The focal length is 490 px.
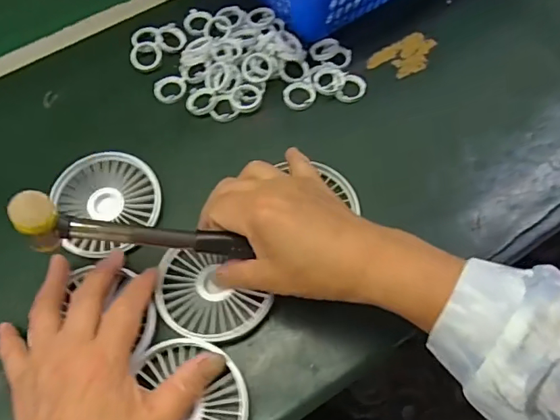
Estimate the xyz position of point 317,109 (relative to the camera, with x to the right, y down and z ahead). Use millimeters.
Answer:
(33, -89, 434)

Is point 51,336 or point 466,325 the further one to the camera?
point 51,336

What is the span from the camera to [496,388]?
0.27 metres

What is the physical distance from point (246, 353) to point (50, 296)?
140mm

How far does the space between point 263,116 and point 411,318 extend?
224mm

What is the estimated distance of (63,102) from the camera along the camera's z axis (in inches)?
17.69

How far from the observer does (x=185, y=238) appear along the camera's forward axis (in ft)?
1.05

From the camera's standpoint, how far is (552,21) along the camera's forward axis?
456 mm

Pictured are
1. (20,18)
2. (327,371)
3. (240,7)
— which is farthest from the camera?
(20,18)

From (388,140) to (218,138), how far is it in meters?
0.15

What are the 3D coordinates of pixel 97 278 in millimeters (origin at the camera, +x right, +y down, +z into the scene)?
(-125, 47, 337)

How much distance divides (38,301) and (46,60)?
256 millimetres

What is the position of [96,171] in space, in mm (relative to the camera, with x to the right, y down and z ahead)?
(-150, -31, 402)

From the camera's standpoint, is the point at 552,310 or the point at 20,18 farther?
the point at 20,18

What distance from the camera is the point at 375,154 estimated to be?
1.376ft

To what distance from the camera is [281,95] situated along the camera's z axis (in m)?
0.43

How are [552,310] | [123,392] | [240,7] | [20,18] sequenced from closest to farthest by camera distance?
1. [552,310]
2. [123,392]
3. [240,7]
4. [20,18]

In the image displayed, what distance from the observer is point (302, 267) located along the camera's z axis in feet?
0.97

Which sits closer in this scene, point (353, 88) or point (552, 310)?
point (552, 310)

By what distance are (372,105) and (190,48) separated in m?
0.18

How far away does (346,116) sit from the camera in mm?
431

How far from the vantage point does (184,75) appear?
1.471 ft

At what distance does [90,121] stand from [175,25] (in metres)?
0.12
